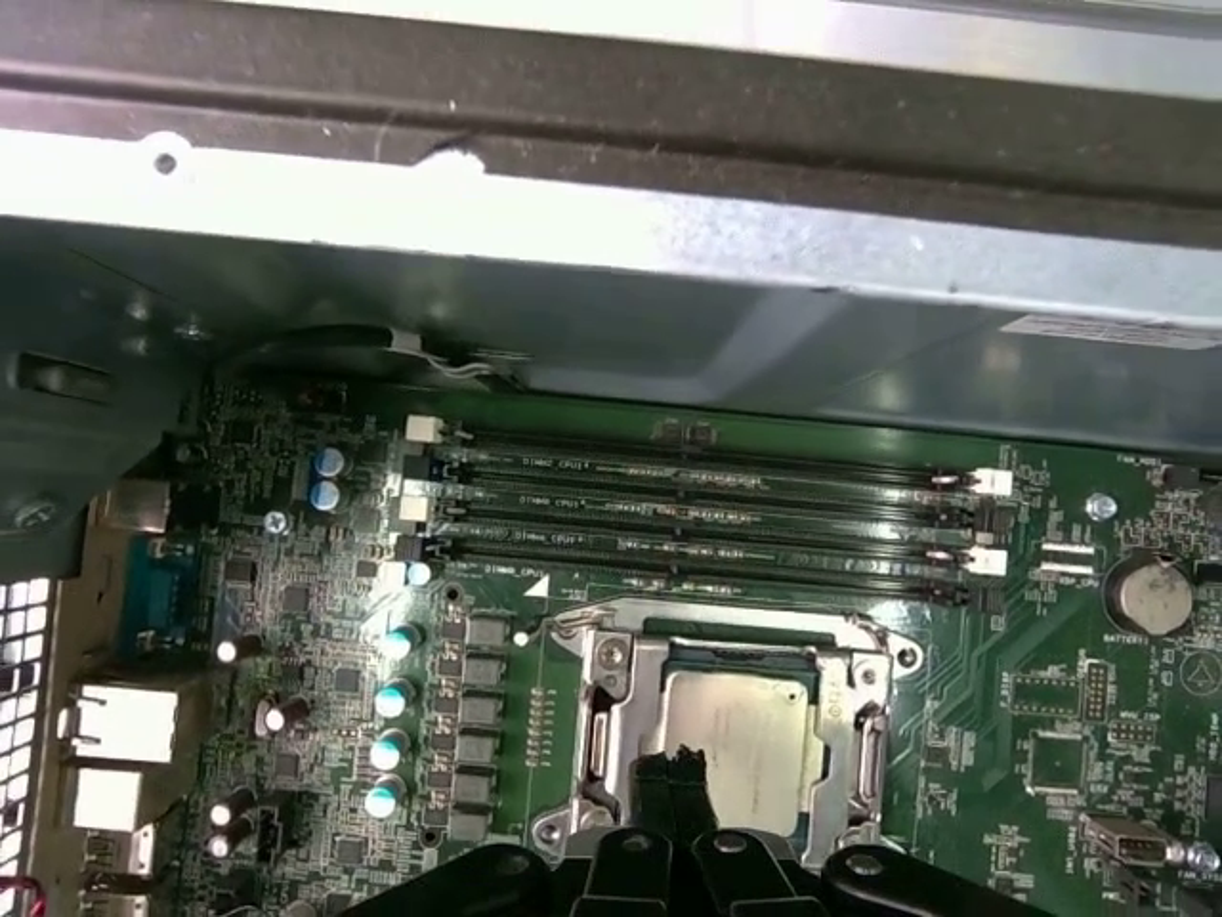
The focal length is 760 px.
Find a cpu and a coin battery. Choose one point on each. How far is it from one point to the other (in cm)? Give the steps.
Cpu: at (739, 736), depth ≈ 19.9 cm
Coin battery: at (1150, 595), depth ≈ 20.5 cm
Offset across the image ≈ 11.9 cm
Depth offset = 20.5 - 19.9 = 0.6 cm
Straight-line distance = √(offset across the image² + depth offset²) = √(11.9² + 0.6²) = 11.9 cm
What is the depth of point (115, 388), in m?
0.142
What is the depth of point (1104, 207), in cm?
6.1
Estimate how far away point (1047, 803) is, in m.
0.209
